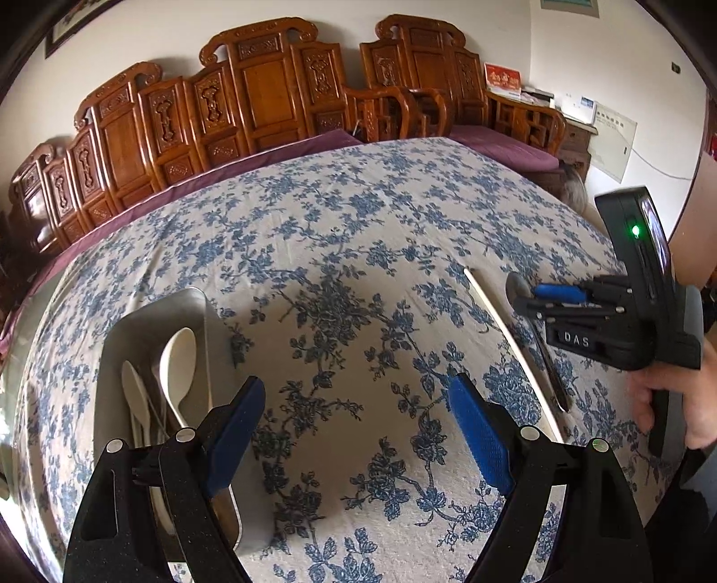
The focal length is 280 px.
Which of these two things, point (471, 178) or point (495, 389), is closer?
point (495, 389)

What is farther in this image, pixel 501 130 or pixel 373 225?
pixel 501 130

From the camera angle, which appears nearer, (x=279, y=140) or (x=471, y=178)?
(x=471, y=178)

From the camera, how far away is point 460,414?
99 millimetres

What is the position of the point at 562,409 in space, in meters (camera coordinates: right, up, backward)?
(0.164, -0.084, -0.164)

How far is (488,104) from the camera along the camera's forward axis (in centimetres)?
109.3

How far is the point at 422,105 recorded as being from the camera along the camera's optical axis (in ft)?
2.424

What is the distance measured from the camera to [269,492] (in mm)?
149

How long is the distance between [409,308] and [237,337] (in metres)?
0.161

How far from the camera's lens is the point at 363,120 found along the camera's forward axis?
0.906m

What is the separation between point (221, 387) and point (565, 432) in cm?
25.8

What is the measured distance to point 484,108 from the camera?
1.124m

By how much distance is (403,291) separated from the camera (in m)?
0.259

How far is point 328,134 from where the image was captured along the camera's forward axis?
1.021 m

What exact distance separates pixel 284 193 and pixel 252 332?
28.5 cm

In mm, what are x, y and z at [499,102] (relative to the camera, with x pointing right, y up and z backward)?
(748, 1071, -1022)

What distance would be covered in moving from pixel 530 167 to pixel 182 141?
4.666 ft

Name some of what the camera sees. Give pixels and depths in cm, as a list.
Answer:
- chopstick (517, 349): 20.2 cm
- spoon (553, 372): 18.8 cm
- carved wooden bench (268, 98): 88.6 cm
- purple cushion (506, 143): 89.6 cm
- metal tray (210, 332): 18.1 cm
